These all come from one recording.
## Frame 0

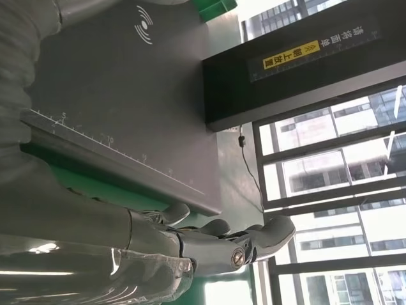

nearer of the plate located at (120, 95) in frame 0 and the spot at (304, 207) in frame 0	plate located at (120, 95) in frame 0
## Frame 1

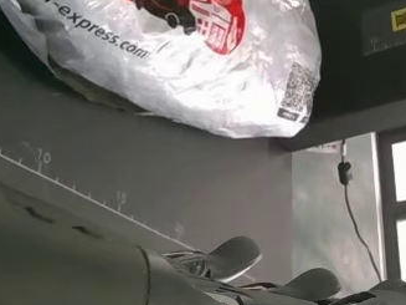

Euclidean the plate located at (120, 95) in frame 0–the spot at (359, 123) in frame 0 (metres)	3.2
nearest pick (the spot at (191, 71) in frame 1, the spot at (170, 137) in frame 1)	spot at (191, 71) in frame 1
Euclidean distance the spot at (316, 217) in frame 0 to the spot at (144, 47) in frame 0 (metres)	2.9
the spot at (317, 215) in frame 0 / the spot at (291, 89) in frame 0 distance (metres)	2.7
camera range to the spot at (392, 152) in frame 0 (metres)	2.7
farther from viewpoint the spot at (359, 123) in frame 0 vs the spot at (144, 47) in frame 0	spot at (359, 123) in frame 0
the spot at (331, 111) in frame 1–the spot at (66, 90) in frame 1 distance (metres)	0.2
